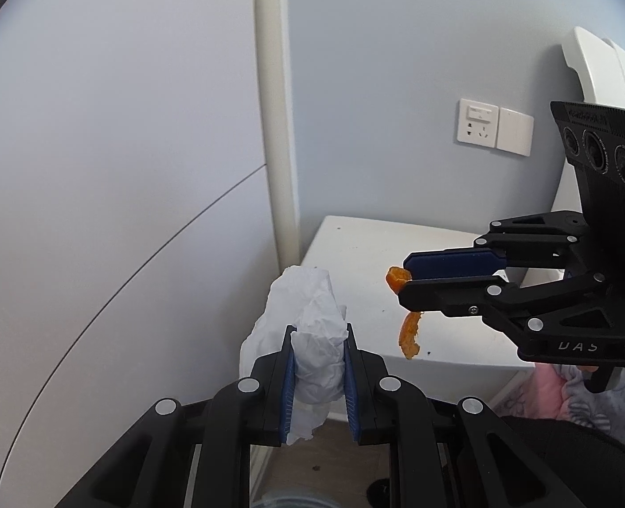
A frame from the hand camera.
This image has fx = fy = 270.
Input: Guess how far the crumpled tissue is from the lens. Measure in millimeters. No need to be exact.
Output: 102 millimetres
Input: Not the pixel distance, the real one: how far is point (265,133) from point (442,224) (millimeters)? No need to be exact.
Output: 397 millimetres
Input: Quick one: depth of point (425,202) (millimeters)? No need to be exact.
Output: 507 millimetres
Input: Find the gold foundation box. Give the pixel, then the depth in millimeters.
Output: I can't tell, because I don't see any gold foundation box.
